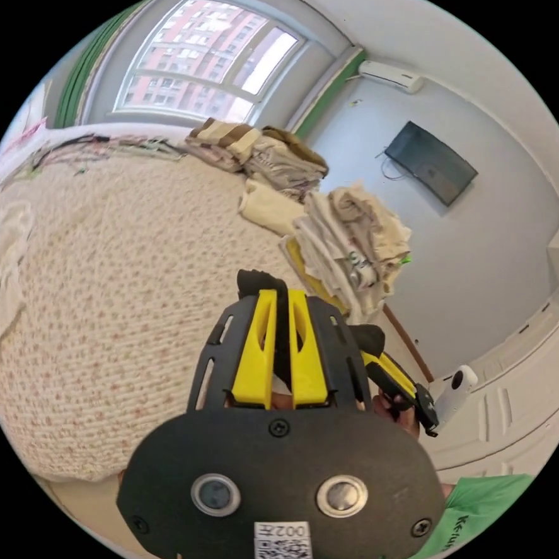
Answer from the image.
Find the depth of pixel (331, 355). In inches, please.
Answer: about 2.9 in
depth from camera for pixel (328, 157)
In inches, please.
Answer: about 85.0 in
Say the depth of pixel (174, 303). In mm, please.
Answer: about 310 mm
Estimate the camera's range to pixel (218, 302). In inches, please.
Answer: about 14.2 in
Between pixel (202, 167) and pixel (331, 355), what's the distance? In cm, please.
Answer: about 98.0 cm
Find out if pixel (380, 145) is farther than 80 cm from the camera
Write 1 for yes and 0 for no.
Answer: 1
